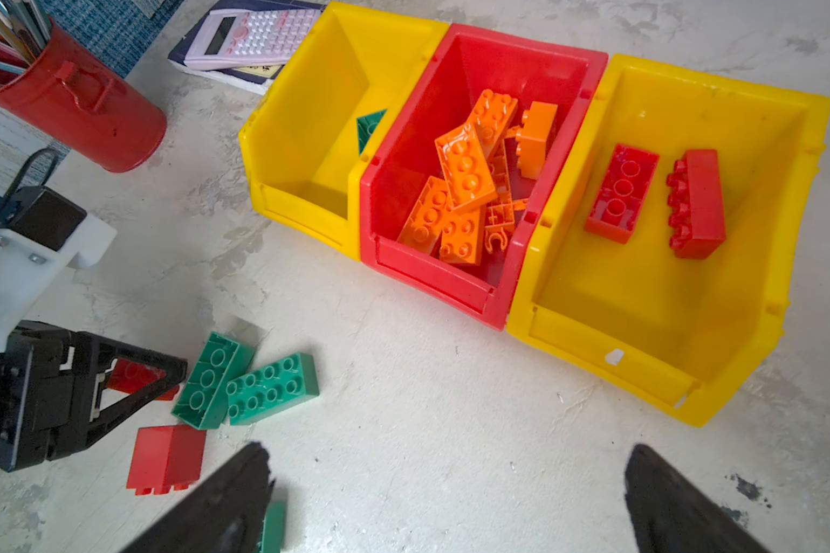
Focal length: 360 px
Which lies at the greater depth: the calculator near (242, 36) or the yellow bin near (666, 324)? The calculator.
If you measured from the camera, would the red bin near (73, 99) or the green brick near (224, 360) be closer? The green brick.
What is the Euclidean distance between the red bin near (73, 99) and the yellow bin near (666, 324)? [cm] About 55.2 cm.
